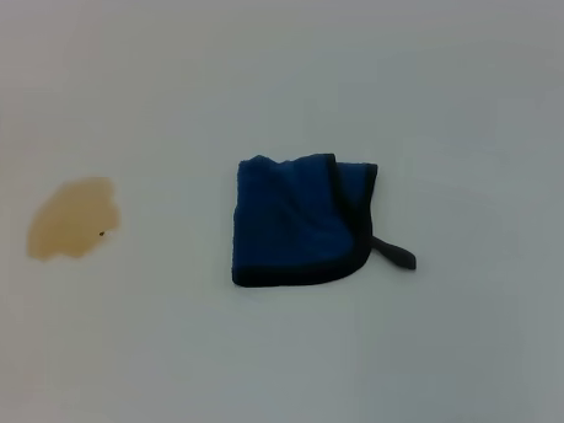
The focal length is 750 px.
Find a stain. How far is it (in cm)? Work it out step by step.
Location: (76, 217)
Endpoints: (32, 221), (119, 214)
Apparent size = √((119 − 32)² + (221 − 214)²) = 87 px
Physical size ≈ 6.9 cm
Depth = focal length × physical size ÷ apparent size = 750 × 6.9 ÷ 87 = 59.5 cm
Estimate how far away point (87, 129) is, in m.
0.655
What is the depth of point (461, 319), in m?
0.527
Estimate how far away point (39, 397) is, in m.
0.512
